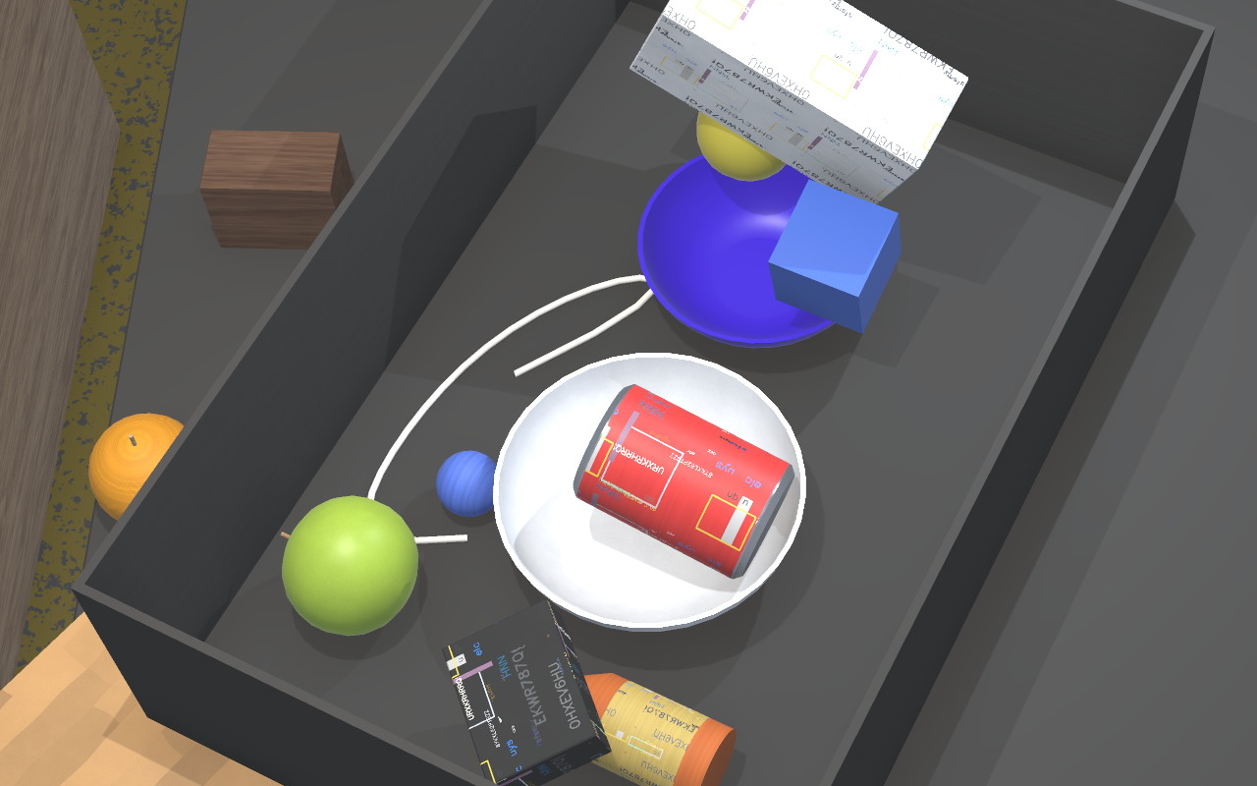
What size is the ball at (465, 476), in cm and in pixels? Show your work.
Physical span: about 3.9 cm
Edge pixels: (463, 516), (467, 451)
Span in the image = sqrt((467 - 463)^2 + (516 - 451)^2) = 65 px
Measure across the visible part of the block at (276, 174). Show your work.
Physical span: about 7.8 cm
Edge pixels: (275, 247), (278, 131)
Span in the image = sqrt((278 - 275)^2 + (247 - 131)^2) = 116 px
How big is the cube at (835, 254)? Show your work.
Physical span: about 7.6 cm
Edge pixels: (812, 313), (858, 199)
Span in the image = sqrt((858 - 812)^2 + (313 - 199)^2) = 123 px
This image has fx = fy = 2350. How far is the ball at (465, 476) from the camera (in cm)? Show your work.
Depth = focal length * physical span / span in the image = 2350 * 3.9 / 65 = 141.0 cm
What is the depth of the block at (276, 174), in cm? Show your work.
Depth = focal length * physical span / span in the image = 2350 * 7.8 / 116 = 158.0 cm
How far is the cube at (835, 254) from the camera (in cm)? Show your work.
Depth = focal length * physical span / span in the image = 2350 * 7.6 / 123 = 145.2 cm
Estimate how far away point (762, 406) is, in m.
1.39
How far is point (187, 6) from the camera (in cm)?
165.0
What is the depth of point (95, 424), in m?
2.31
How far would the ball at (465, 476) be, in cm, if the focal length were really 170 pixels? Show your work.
Depth = focal length * physical span / span in the image = 170 * 3.9 / 65 = 10.2 cm
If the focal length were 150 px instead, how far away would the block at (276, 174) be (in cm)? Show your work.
Depth = focal length * physical span / span in the image = 150 * 7.8 / 116 = 10.1 cm
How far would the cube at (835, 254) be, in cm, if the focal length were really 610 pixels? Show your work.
Depth = focal length * physical span / span in the image = 610 * 7.6 / 123 = 37.7 cm
